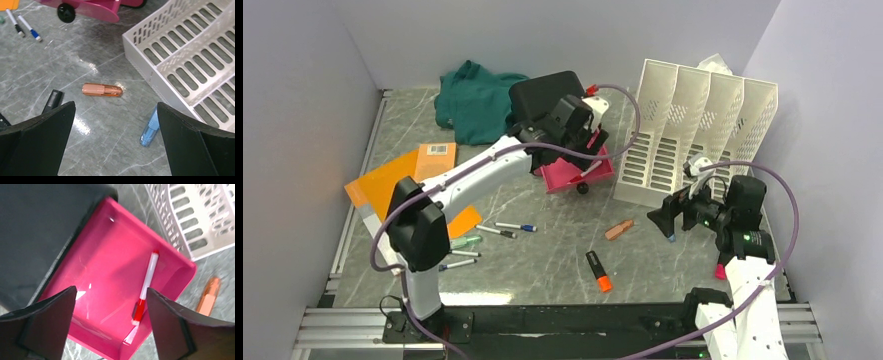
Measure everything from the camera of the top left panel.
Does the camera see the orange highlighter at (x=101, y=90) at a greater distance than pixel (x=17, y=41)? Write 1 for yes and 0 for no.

0

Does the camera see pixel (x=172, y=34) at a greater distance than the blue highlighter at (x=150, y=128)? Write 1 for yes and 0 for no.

1

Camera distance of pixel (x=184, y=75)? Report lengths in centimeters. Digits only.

30.5

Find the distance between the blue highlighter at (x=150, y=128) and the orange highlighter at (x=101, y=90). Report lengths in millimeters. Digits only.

126

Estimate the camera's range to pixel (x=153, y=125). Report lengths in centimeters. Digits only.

27.8

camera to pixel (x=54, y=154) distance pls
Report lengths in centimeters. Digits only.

10.5

